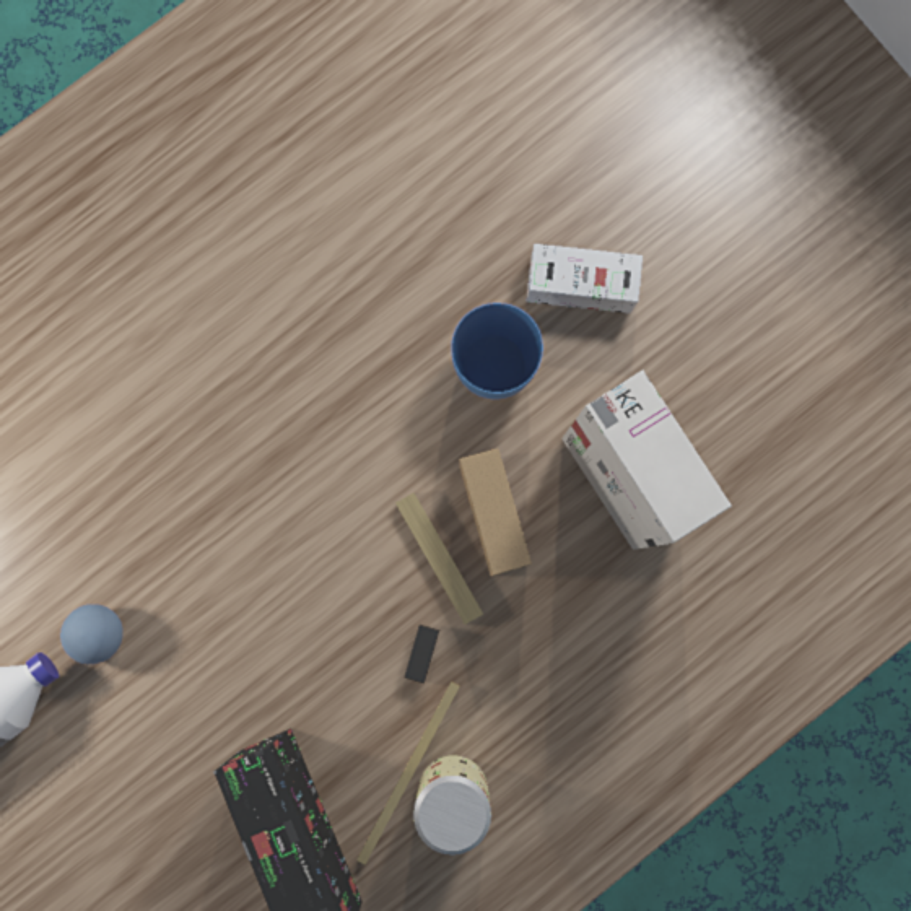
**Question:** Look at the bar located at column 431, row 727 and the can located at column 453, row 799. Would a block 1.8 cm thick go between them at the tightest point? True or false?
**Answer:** False

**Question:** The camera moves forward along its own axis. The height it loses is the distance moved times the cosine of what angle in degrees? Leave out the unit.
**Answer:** 6

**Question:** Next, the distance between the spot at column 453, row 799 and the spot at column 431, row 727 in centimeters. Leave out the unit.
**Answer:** 12.0

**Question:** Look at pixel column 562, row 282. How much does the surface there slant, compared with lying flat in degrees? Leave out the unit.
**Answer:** 0

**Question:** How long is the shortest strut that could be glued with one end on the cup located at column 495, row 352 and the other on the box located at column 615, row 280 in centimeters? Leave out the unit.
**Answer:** 3.2

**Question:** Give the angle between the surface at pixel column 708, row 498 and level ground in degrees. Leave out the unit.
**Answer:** 0

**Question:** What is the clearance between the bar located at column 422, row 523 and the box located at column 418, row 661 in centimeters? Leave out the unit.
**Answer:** 2.4

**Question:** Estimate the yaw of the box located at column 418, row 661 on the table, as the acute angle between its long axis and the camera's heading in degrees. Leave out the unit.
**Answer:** 19

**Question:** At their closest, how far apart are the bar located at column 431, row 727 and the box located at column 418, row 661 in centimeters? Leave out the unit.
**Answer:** 2.2

